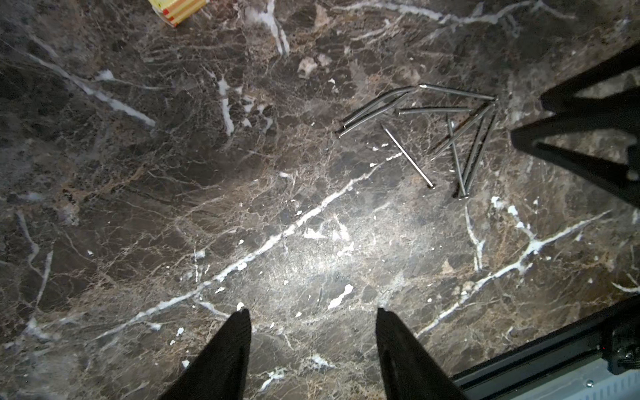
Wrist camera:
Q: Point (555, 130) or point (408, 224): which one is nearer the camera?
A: Point (555, 130).
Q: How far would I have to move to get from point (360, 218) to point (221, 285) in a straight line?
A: 135 mm.
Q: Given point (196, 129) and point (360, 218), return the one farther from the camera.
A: Point (360, 218).
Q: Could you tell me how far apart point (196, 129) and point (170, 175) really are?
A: 39 mm.
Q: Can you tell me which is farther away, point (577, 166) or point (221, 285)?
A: Point (221, 285).
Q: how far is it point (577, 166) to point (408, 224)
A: 115 mm.
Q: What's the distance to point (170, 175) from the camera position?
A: 176 mm.
